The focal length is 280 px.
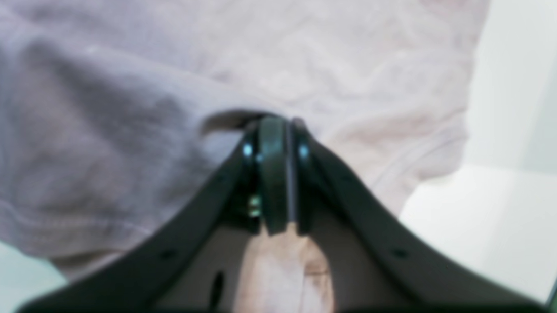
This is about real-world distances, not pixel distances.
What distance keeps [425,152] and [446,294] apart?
6.51 inches

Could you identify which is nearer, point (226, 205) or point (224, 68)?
point (226, 205)

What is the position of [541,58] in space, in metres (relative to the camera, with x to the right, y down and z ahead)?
(0.223, -0.083, 0.226)

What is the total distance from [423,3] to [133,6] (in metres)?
0.187

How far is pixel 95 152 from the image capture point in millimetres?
133

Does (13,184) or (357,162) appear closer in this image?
(13,184)

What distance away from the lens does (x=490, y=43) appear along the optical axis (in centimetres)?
21.0

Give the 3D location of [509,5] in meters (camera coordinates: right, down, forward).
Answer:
(0.185, -0.121, 0.215)

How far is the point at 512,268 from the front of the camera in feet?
0.713

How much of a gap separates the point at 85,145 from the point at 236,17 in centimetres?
10.4

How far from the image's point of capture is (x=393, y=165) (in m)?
0.185

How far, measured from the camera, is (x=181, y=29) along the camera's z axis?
153mm

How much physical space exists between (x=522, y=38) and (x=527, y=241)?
16.8 centimetres

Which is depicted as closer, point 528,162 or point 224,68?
point 224,68

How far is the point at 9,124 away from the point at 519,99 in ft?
1.081

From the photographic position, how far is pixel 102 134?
134 millimetres

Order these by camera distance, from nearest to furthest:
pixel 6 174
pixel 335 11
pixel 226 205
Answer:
pixel 226 205 < pixel 6 174 < pixel 335 11

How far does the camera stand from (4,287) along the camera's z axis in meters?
0.131

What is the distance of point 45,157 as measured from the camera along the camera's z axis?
12.6 centimetres

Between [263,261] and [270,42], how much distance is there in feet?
0.428

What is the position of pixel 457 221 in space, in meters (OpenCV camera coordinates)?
(0.134, 0.048, 0.202)

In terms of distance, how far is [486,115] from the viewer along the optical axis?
0.209m

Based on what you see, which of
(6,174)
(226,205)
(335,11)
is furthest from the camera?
(335,11)
